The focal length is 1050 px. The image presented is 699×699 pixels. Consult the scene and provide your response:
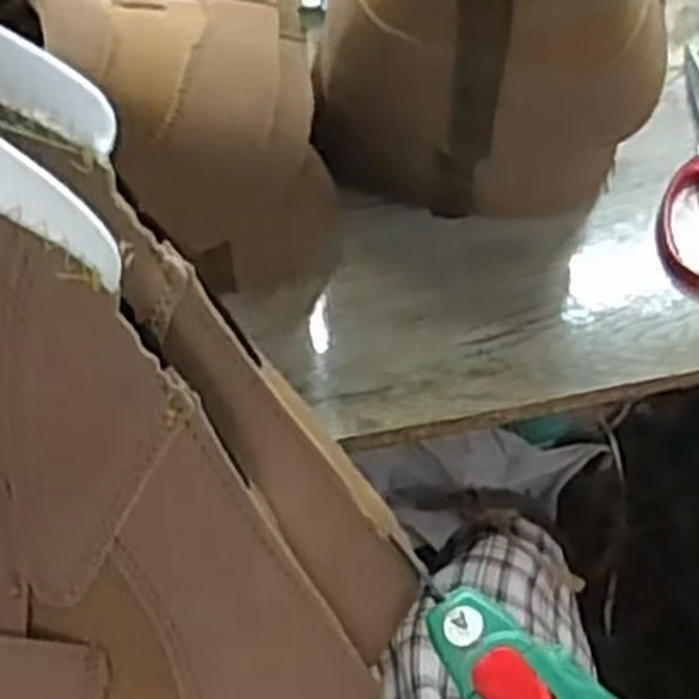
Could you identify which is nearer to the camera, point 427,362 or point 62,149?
point 62,149

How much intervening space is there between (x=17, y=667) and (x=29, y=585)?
2.1cm

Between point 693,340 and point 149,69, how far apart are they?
1.067 feet

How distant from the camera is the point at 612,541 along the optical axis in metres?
1.02

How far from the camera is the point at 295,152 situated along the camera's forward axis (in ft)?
1.71

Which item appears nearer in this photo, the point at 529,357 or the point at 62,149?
the point at 62,149

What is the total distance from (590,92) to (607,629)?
0.65 m

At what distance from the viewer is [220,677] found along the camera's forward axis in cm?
25.1

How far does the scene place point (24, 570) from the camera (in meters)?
0.27

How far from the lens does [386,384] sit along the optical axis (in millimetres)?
568

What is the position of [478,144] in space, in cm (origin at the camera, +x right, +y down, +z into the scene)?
(5.8, -9.0, 49.7)

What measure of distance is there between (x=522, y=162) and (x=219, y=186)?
0.14 m

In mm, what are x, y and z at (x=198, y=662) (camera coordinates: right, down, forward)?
(-37, 77, 252)

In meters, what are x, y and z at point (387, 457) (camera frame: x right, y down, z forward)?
(0.037, 0.106, 1.018)

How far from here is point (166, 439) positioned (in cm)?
25.5

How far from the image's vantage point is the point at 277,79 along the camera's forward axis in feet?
1.67

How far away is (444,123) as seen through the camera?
49.3 centimetres

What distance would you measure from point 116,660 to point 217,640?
2.7cm

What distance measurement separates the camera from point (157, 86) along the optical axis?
1.477ft

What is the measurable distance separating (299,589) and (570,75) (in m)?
0.29
